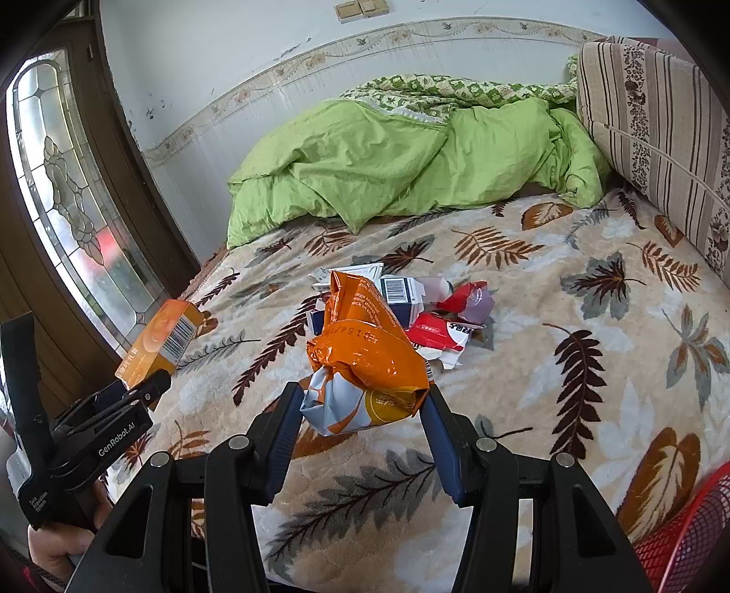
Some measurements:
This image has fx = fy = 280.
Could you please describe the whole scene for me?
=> A black gripper holds a crumpled, shiny wrapper above a bed with a leaf-patterned cover, where several small boxes and packets lie in a pile. At the left, a hand holds another black device with a small box at its tip, beside a dark-framed decorative glass panel. Folded bedding lies at the far side of the bed, and a striped cushion stands at the right.
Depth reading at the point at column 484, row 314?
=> Roughly 29.6 cm.
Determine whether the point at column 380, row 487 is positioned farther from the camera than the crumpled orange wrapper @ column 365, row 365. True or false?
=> True
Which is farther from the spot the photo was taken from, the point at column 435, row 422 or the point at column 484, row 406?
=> The point at column 484, row 406, by depth.
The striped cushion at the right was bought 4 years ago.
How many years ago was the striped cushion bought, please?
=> The striped cushion was bought 4 years ago.
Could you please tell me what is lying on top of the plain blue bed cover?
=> The cover is beige with leaves, not plain blue.
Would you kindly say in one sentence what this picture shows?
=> A gripper is holding up a wrapper over a bed scattered with small packaging, with a second handheld device visible at the left.
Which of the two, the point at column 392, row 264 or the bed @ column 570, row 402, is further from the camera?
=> Farther: the point at column 392, row 264
